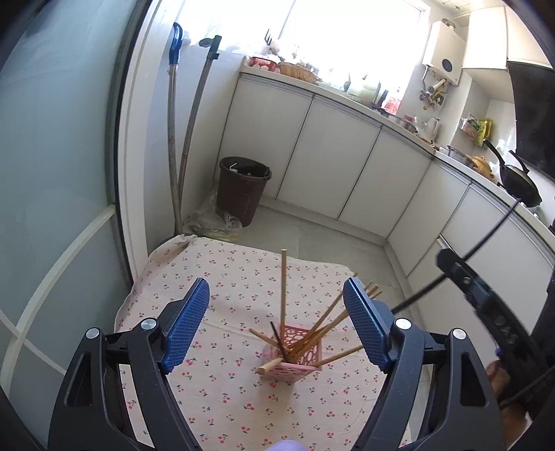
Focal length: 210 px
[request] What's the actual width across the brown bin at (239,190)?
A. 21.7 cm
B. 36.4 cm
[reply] A. 21.7 cm
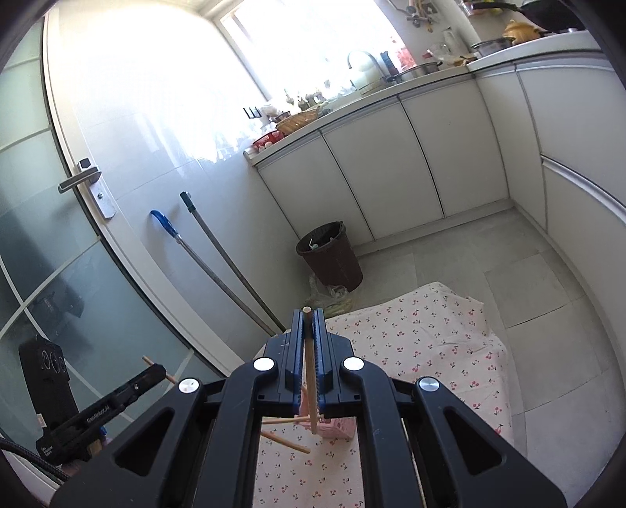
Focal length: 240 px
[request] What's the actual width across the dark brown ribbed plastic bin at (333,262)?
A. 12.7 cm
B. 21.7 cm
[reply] B. 21.7 cm
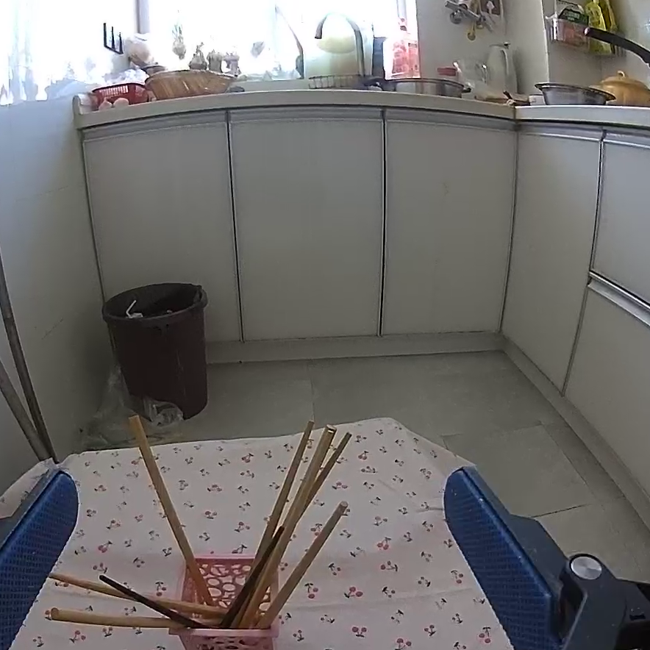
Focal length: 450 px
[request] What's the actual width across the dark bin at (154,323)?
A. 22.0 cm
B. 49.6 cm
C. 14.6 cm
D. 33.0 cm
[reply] A. 22.0 cm
